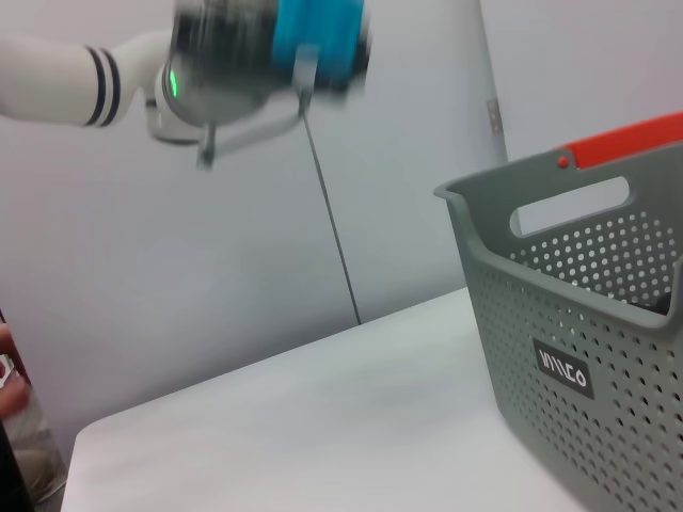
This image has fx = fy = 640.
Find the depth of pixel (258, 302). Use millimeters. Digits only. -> 857
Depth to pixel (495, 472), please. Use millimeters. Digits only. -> 479
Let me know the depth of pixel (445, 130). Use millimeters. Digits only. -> 861
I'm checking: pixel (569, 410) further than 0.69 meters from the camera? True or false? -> false
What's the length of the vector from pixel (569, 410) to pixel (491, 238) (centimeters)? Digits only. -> 18.7
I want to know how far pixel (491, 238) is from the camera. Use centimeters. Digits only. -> 53.9
